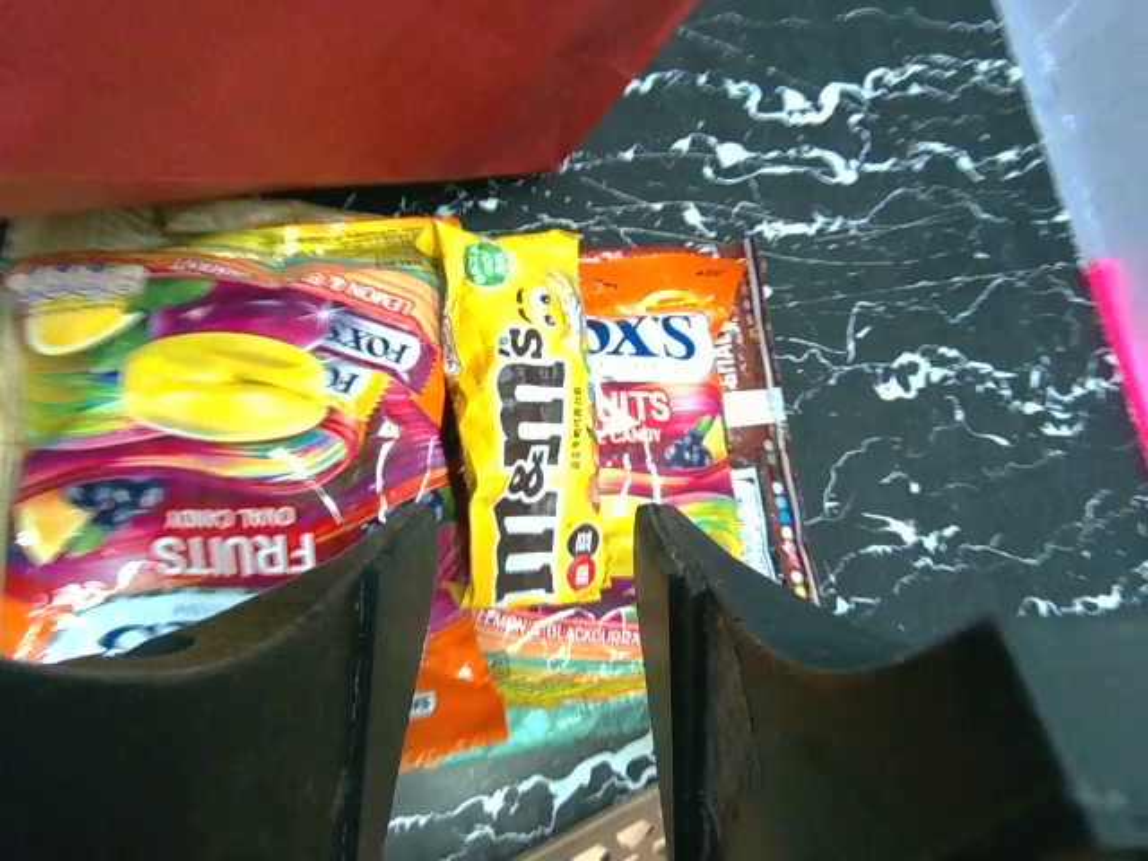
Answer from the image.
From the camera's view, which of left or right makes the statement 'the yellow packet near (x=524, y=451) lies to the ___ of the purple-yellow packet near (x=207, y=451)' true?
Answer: right
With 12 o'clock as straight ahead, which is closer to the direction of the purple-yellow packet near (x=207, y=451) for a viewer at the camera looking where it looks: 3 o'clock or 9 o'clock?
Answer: 9 o'clock
